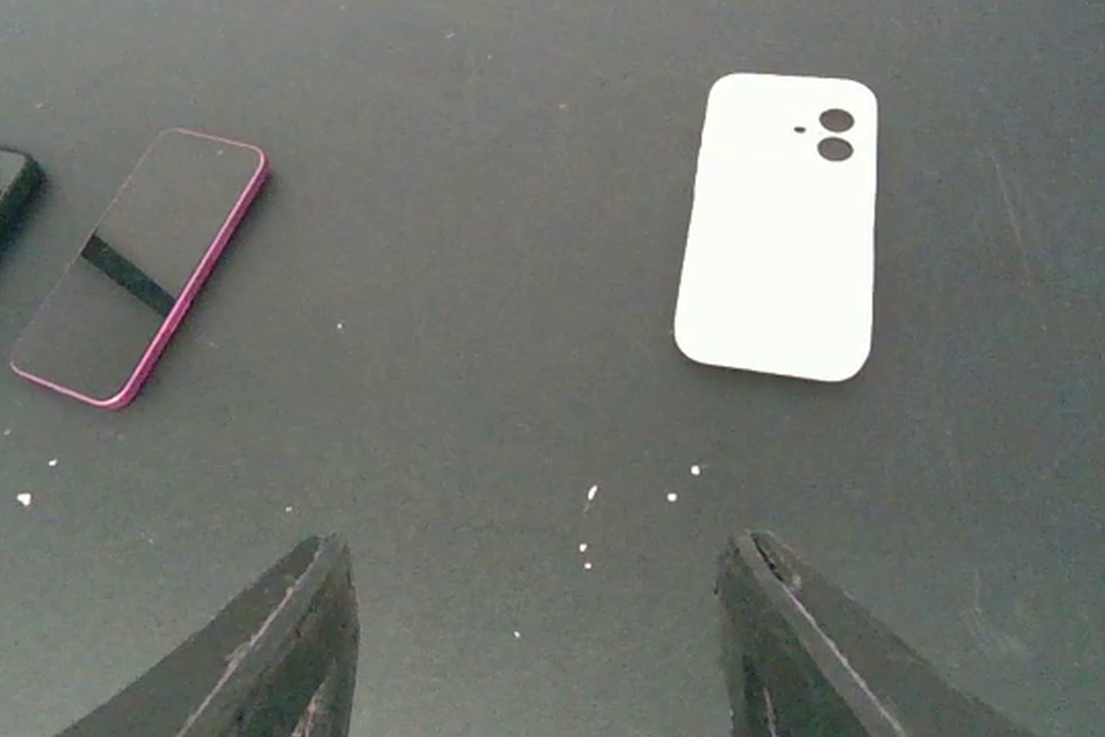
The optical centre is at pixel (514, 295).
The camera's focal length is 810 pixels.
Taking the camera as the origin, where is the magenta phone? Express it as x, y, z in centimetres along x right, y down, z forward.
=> [-19.9, 2.3, 37.7]
